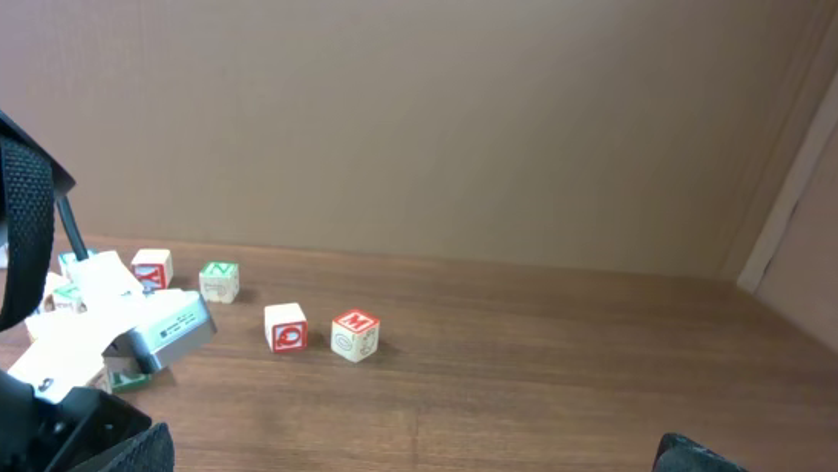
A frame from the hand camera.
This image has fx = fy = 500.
Prompt: Determine whether the pale cube at (354,324) is wider than 5.8 cm.
Response: No

Prompt: Checking: how far is the pale cube at (354,324) from my camera right now, in centimetres? Round it.
Response: I'd say 43 cm.

